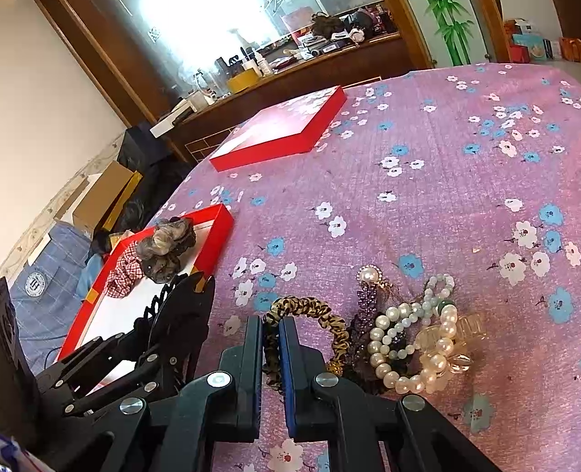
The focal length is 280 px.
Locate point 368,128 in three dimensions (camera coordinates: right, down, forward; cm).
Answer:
(12.7, -17.1, 41.5)

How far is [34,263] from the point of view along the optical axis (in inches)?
38.72

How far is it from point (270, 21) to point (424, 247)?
3.349 feet

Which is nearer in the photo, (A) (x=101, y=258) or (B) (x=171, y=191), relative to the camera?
(A) (x=101, y=258)

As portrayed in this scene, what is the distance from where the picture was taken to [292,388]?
0.250ft

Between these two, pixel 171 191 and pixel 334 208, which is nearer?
pixel 334 208

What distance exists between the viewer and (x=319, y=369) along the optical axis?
0.285 ft

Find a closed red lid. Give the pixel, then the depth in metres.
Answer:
(284, 131), 0.468 metres

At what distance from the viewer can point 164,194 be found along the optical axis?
48.84 inches

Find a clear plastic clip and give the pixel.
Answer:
[466,333]

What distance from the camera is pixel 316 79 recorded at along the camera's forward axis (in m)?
0.752

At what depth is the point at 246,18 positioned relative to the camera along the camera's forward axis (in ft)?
2.763

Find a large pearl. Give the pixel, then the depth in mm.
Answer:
(369, 275), 214 mm

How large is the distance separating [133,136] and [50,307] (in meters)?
0.995

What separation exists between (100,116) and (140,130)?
473mm

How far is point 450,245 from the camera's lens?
0.666 ft

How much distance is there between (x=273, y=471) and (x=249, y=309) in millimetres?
148

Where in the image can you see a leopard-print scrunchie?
(317, 315)

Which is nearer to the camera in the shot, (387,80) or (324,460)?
(324,460)

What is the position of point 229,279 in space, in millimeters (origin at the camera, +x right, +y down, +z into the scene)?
(-66, 47, 299)

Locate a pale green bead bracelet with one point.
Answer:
(438, 292)

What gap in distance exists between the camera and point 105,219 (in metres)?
1.062
